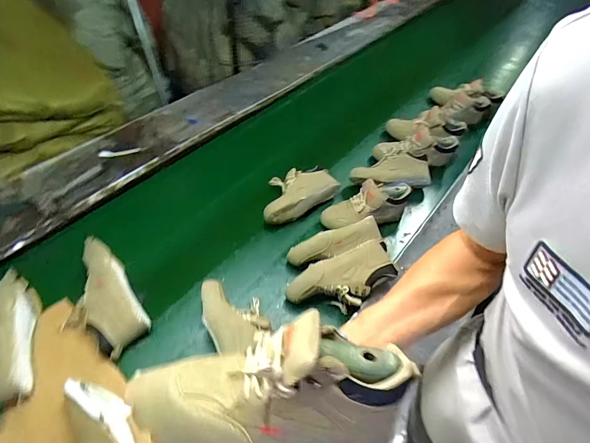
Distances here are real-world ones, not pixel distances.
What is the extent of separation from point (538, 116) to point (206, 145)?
1.12m

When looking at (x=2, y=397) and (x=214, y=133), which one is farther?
(x=214, y=133)

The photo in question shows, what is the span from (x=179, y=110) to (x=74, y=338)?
81.2 cm

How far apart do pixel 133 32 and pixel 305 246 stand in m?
1.80

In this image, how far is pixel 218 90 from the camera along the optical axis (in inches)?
52.58

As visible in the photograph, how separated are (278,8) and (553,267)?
227.9cm

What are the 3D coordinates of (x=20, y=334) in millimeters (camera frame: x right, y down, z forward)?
(-593, 244, 738)

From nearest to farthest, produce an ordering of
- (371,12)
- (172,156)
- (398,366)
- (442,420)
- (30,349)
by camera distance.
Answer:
(398,366) → (442,420) → (30,349) → (172,156) → (371,12)

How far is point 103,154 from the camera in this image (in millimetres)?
1083

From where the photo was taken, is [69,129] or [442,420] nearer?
[442,420]

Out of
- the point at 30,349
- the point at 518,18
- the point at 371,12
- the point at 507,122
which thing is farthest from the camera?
the point at 518,18

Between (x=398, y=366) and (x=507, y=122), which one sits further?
(x=398, y=366)

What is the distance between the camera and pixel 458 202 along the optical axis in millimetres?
382

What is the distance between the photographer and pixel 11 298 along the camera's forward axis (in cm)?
75.9

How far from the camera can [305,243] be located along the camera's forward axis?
3.011ft

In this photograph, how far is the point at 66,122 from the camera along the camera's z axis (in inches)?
61.77

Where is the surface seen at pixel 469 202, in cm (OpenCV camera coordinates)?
(18.6, -2.1, 36.3)

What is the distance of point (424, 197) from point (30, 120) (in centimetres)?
165.5

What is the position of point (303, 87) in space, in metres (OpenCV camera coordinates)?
(0.035, -0.579, 1.482)

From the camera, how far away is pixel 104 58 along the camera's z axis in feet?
6.01

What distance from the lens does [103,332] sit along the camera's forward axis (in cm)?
74.9

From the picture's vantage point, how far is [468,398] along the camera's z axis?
1.448ft

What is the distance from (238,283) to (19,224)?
619 mm
